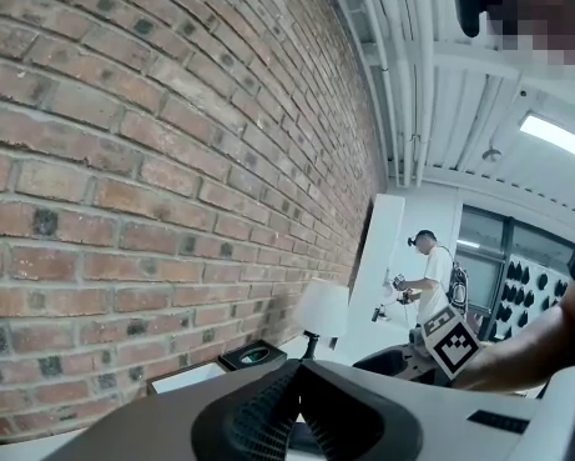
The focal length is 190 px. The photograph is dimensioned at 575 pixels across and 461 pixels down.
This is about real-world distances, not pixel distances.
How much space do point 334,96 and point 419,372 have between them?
1072mm

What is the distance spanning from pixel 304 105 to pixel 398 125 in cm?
165.8

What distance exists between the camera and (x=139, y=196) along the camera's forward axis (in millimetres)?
288

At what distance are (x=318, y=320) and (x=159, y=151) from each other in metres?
0.622

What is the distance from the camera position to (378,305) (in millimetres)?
1503

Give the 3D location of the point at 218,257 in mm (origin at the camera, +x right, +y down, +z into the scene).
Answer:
(-173, 66, 455)

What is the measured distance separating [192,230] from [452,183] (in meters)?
3.456

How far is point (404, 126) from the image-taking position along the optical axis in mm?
1529

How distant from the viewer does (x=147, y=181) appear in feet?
0.976

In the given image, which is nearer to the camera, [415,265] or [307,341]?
[307,341]

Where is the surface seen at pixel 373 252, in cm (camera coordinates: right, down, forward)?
(79.5, 19.2, 162.8)

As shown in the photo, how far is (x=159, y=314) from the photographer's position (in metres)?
0.330

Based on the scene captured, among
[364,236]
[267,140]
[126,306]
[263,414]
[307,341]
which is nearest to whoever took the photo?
[263,414]

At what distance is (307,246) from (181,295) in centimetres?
58.2

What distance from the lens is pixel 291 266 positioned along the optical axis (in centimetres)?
75.4

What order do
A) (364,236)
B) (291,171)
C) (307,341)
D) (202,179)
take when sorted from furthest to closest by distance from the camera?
(364,236), (307,341), (291,171), (202,179)

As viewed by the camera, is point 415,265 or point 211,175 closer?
point 211,175

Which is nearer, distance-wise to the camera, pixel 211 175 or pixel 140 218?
pixel 140 218

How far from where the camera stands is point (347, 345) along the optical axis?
152.8cm

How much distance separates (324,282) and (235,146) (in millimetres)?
504

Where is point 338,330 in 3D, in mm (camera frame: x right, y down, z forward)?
(179, 345, 579)

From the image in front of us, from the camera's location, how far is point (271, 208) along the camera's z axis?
23.51 inches

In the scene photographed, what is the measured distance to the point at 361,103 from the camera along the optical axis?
3.868ft
